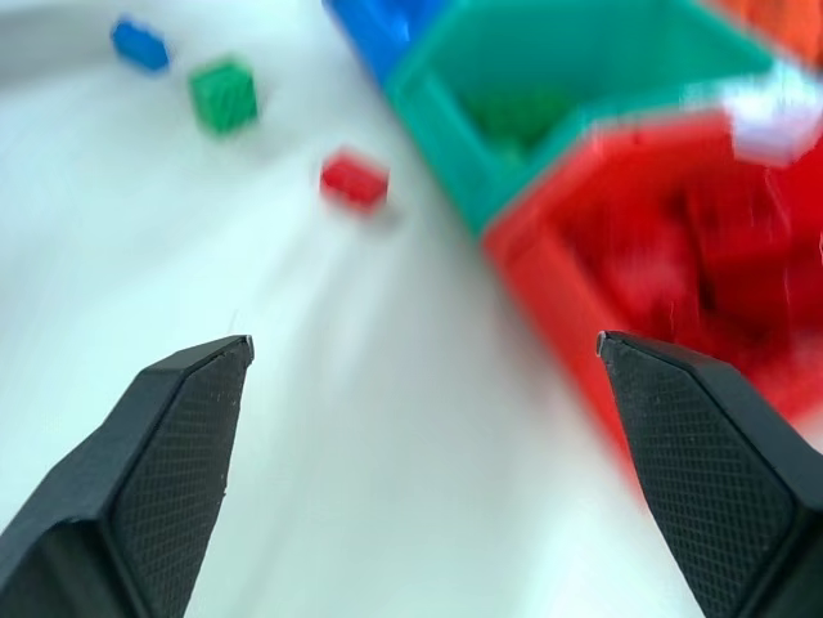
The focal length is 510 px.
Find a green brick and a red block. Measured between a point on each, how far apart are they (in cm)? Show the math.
Green brick: at (221, 86), depth ≈ 27.5 cm
Red block: at (355, 180), depth ≈ 26.7 cm
Offset across the image ≈ 9.1 cm
Depth offset = 27.5 − 26.7 = 0.8 cm
Straight-line distance = √(offset across the image² + depth offset²) = √(9.1² + 0.8²) = 9.1 cm
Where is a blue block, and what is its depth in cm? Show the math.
Location: (138, 45)
Edge pixels: (132, 62), (149, 31)
Size in the image = √((149 − 132)² + (62 − 31)²) = 35 px
Real size ≈ 2.1 cm
Depth = focal length × real size / size in the image = 510 × 2.1 / 35 = 30.6 cm
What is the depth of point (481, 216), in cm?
23.5
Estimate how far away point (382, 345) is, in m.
0.226
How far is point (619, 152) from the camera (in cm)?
20.7
